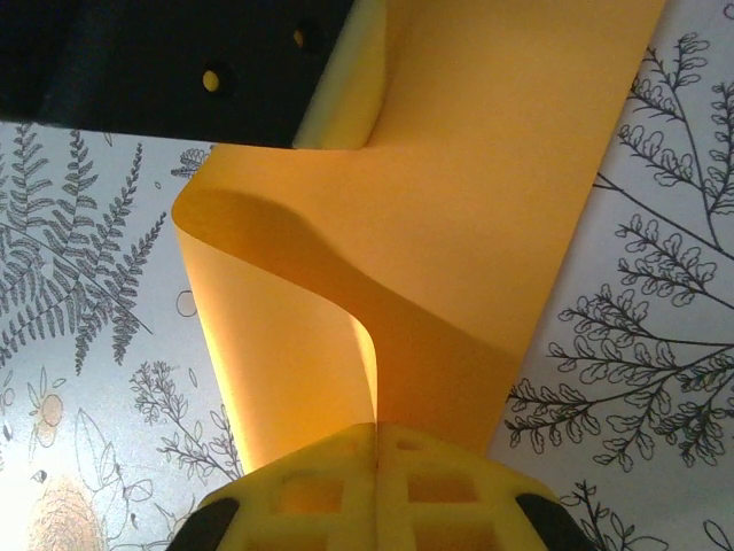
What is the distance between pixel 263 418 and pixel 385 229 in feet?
0.190

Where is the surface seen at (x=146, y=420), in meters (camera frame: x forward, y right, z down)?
(0.133, -0.067, 0.044)

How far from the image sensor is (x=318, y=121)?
0.265 ft

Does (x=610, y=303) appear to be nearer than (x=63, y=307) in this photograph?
Yes

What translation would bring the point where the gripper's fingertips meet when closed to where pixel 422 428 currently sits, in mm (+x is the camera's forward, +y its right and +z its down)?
(7, 11, -1)

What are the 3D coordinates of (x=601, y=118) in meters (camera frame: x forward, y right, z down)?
(0.093, 0.049, -0.033)

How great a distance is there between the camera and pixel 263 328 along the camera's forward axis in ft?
0.388

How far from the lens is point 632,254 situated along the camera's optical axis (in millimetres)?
89

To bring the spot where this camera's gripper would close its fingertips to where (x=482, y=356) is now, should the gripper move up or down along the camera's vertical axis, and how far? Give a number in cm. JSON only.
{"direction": "up", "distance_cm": 1.8}

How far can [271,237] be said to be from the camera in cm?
12.1

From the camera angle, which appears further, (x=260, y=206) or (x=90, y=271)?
(x=90, y=271)

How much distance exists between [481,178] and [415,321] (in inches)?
1.41

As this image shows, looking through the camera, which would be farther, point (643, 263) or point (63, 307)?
point (63, 307)

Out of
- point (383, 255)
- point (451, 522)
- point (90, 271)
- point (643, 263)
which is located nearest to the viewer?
point (451, 522)

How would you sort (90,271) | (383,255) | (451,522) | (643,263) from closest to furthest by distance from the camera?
(451,522)
(643,263)
(383,255)
(90,271)

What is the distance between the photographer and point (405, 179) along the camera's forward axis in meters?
0.108

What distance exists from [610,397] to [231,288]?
9.5 centimetres

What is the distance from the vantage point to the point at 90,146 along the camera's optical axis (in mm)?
158

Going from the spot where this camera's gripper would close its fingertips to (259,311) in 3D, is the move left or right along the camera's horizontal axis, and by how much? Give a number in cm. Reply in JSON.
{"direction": "left", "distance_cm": 3.1}

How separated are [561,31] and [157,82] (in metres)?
0.084

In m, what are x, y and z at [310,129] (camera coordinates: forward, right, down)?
(0.080, -0.011, -0.026)

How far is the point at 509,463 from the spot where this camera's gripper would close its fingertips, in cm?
2.8

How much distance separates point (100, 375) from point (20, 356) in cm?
4.3

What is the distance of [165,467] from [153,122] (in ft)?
0.342

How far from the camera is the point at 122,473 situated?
13.4 centimetres

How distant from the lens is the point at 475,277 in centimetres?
9.9

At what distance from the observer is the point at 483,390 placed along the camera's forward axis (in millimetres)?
97
